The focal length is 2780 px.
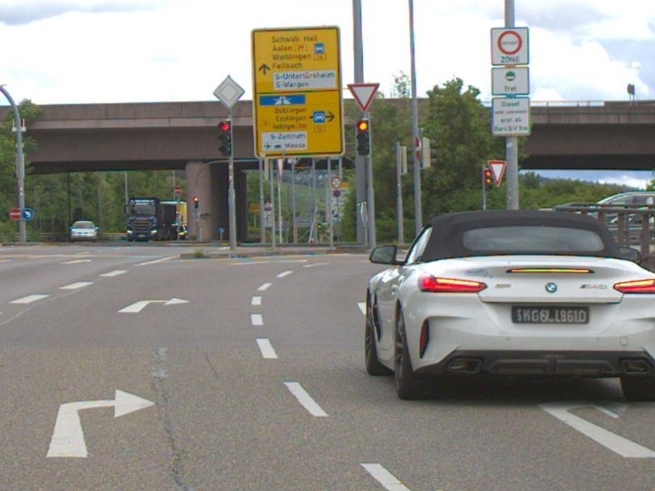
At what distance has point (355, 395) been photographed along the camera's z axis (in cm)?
1989

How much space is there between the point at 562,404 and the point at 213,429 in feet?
10.2

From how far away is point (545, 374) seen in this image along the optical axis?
1806cm

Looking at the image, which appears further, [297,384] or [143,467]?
[297,384]

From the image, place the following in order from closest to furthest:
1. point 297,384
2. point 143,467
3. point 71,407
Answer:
point 143,467 < point 71,407 < point 297,384

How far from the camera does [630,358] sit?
18.0m

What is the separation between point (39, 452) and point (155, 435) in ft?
4.42

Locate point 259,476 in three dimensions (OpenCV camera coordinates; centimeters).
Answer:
(-35, 119, 1445)

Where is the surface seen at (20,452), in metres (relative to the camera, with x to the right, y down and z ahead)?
(-1.73, 1.16, 15.61)

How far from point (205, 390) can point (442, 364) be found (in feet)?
8.61

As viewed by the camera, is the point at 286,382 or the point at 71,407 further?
the point at 286,382

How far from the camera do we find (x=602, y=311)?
59.3ft

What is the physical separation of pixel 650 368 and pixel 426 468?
3.57 meters

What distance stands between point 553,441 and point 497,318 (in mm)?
1720

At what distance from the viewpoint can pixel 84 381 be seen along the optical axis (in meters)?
21.2

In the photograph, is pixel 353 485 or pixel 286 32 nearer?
pixel 353 485

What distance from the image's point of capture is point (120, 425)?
1737 centimetres

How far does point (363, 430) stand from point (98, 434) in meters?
1.65

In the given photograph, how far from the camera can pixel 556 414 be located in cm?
1848

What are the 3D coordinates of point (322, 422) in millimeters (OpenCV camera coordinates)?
(-29, 1115, 17698)

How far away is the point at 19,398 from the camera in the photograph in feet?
63.7

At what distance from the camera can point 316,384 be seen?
67.8ft

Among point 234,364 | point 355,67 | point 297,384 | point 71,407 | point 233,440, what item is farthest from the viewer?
point 355,67
